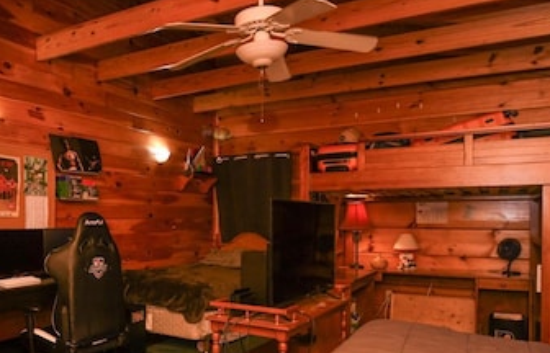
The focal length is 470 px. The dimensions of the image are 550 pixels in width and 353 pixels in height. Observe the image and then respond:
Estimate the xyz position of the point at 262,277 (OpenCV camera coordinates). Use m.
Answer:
(-0.09, 0.64, 2.94)

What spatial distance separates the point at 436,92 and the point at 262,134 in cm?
195

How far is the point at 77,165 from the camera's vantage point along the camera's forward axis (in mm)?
3928

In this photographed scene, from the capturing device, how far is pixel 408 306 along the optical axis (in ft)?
16.5

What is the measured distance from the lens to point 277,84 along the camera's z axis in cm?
539

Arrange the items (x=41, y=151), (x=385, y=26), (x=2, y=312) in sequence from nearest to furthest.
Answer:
(x=2, y=312), (x=41, y=151), (x=385, y=26)

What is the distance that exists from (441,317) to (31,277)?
3.92 meters

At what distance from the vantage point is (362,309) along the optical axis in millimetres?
4907

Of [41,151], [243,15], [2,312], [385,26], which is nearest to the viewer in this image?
[243,15]

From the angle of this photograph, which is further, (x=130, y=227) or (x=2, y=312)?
(x=130, y=227)

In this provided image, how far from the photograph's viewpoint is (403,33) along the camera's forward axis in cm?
428

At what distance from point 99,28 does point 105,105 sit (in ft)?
3.78

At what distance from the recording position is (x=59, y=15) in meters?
3.89

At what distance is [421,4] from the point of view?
3280mm

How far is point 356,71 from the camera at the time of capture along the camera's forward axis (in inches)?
201

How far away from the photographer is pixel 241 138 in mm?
6053

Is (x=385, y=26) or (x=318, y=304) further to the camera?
(x=385, y=26)

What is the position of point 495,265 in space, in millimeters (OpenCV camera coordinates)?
(2059, 878, 4762)

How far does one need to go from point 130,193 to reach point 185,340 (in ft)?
5.16

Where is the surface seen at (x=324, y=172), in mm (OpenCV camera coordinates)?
(461, -20, 4782)

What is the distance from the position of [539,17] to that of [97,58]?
3524 mm

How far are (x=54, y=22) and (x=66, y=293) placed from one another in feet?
8.39

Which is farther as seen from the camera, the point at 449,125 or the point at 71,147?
the point at 449,125
